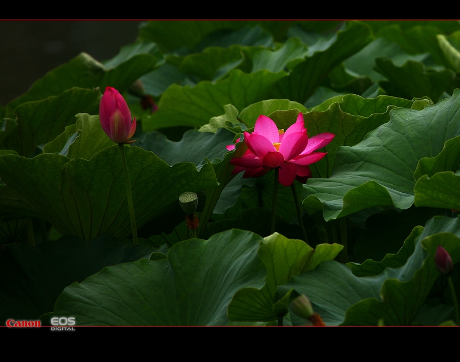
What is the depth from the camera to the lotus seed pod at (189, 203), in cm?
456.5
